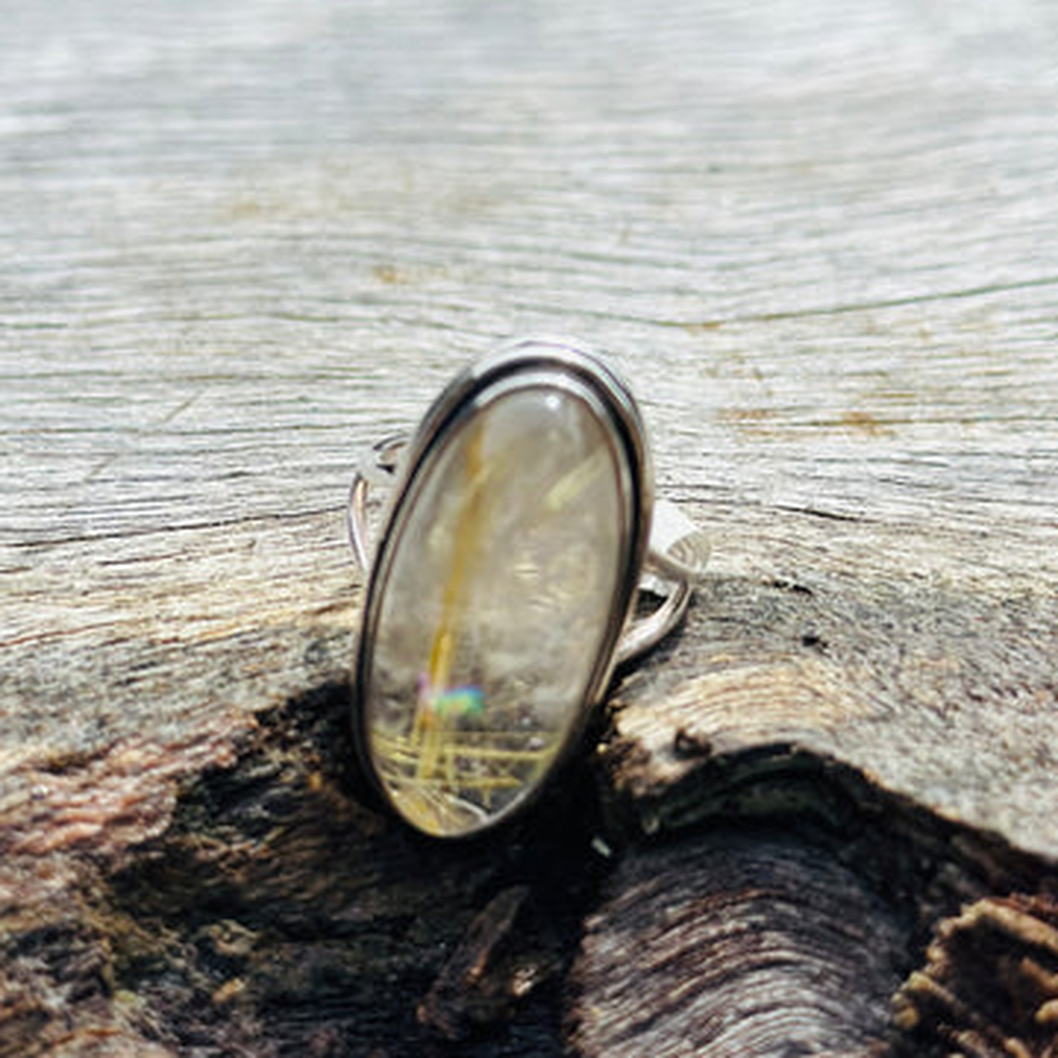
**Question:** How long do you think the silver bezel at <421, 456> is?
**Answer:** 2.5 cm

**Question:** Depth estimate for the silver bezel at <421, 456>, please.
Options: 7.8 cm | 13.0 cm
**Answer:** 13.0 cm

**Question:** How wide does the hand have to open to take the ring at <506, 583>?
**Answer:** 1.7 cm

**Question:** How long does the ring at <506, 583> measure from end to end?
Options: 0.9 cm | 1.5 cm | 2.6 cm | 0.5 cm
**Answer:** 2.6 cm

